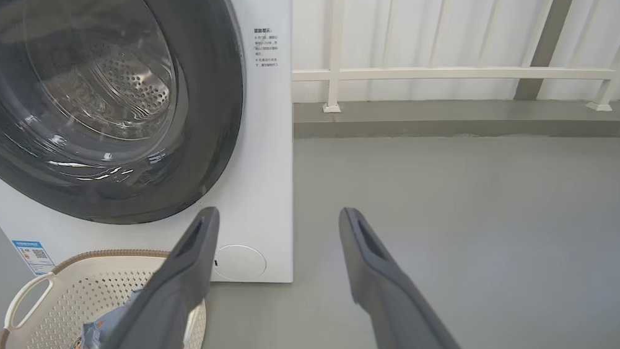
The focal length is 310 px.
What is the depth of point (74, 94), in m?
0.479
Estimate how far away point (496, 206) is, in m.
0.804
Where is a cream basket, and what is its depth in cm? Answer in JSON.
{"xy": [94, 279], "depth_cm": 57.1}
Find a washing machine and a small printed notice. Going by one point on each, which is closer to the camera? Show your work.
Washing machine: pixel (91, 56), depth ≈ 45.0 cm
Small printed notice: pixel (265, 38), depth ≈ 37.1 cm
Comparison: 37.1 < 45.0
Closer: small printed notice
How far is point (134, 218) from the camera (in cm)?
48.8
